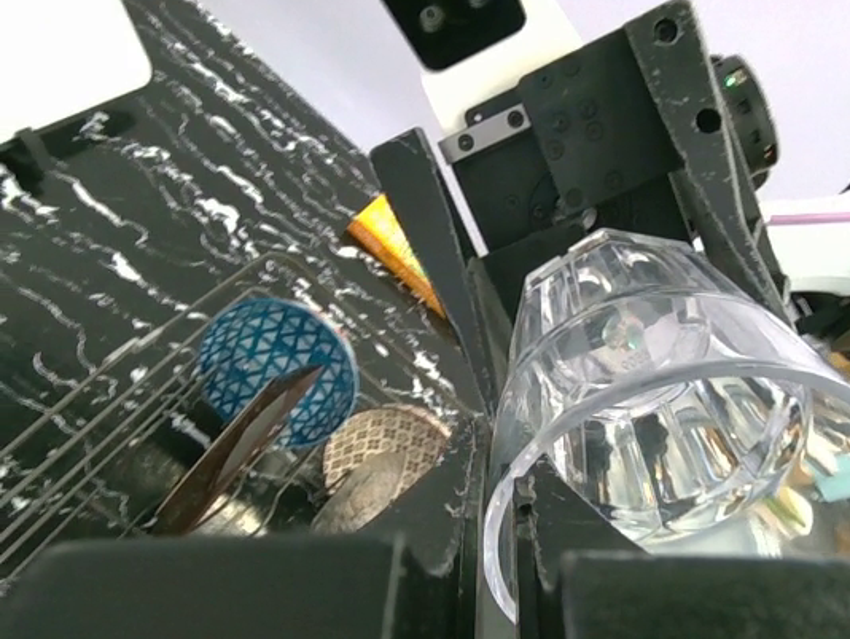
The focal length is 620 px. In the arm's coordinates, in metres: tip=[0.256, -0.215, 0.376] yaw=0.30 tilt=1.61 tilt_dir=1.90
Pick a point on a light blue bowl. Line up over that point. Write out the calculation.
Light blue bowl: pixel (263, 340)
Going straight down, the gripper lands at: (503, 435)
Gap right in the picture: about -0.010 m
Gap up in the picture: about 0.229 m
Picture right, in the arm's axes = (cos(yaw), sin(yaw)) = (cos(0.30), sin(0.30)) = (0.955, 0.296)
Picture up, in the arm's axes = (-sin(yaw), cos(yaw)) = (-0.296, 0.955)
Move = gap right * picture right + gap up * picture up = -0.010 * (0.955, 0.296) + 0.229 * (-0.296, 0.955) = (-0.077, 0.216) m
Goal = tip + move = (0.256, -0.215) + (-0.077, 0.216) = (0.179, 0.001) m
Length of the move = sqrt((-0.077)^2 + 0.216^2) = 0.229 m
Already lined up (within 0.02 m)? 0.229 >= 0.02, so no
